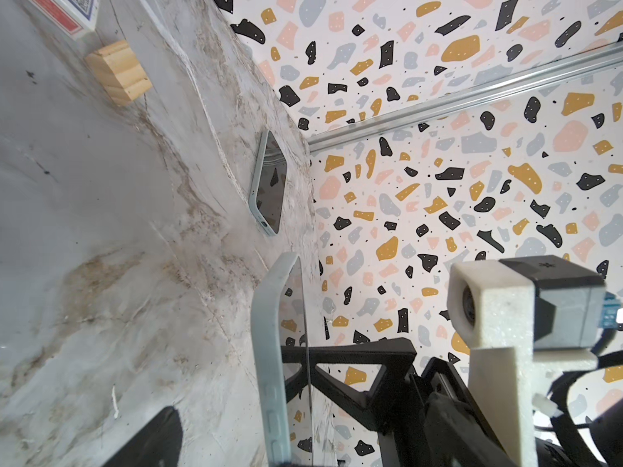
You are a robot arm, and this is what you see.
I need the width of the small wooden block.
[1] 3.1 centimeters
[2] 5.7 centimeters
Answer: 1
Can you tell me whether the phone @ (x=265, y=201) or the small wooden block is closer to the camera?
[1] the phone
[2] the small wooden block
Answer: 2
Find the real distance, not the image one, between the phone @ (x=265, y=201) and the small wooden block @ (x=112, y=63).
[1] 15.7 centimeters
[2] 22.1 centimeters
Answer: 2
